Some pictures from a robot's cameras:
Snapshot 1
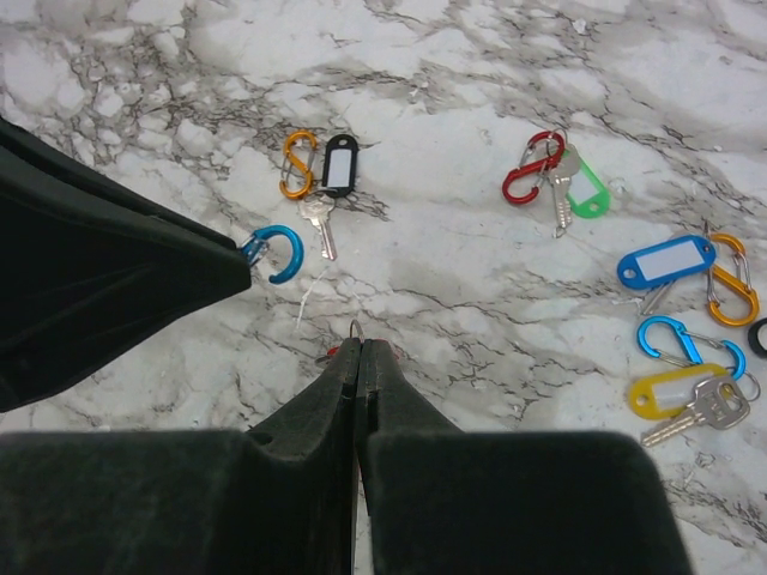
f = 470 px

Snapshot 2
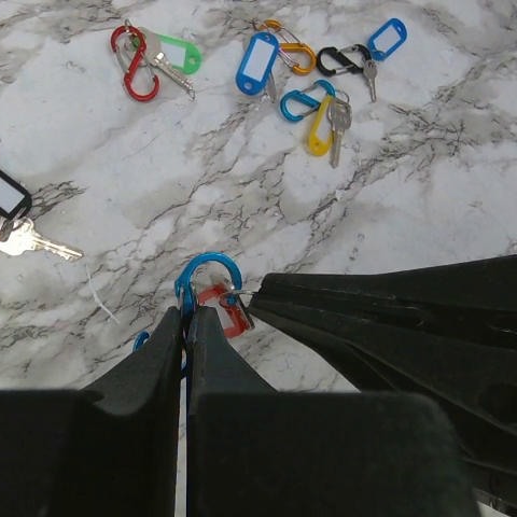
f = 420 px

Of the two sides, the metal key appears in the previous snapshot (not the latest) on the right.
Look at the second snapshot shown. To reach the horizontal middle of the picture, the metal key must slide left.
